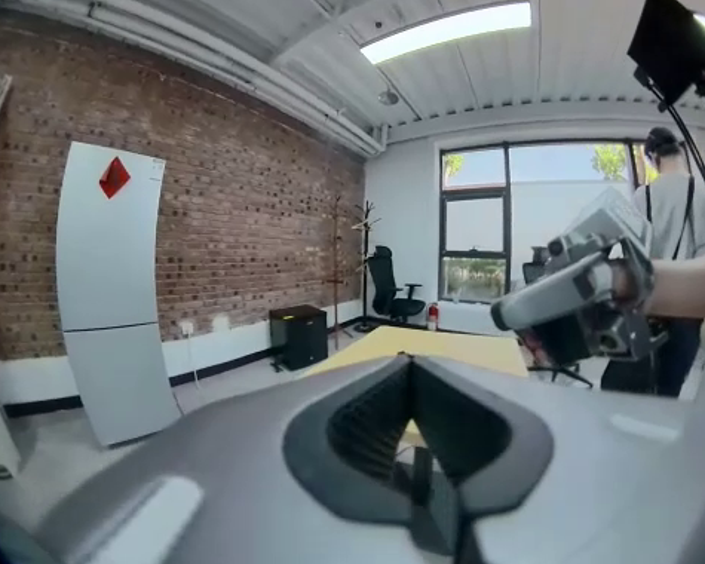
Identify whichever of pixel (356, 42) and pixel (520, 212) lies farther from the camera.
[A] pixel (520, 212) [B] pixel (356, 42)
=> [A] pixel (520, 212)
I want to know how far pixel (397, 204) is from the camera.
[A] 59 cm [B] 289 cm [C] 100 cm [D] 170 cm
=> [B] 289 cm
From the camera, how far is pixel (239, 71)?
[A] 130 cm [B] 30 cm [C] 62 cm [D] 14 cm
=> [A] 130 cm
